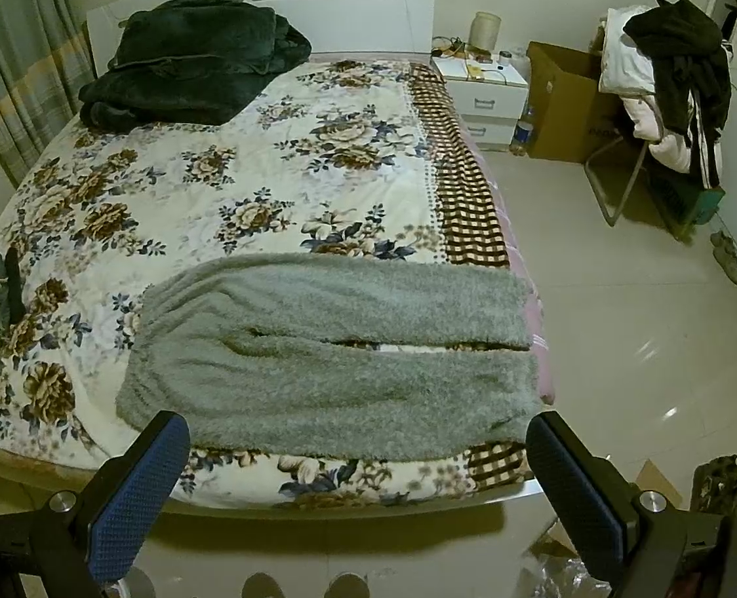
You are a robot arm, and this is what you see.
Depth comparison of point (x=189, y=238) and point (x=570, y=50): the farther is point (x=570, y=50).
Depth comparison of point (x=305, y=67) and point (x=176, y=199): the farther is point (x=305, y=67).
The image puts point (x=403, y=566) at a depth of 0.92 metres.
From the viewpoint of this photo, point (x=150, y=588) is 0.78 metres away.
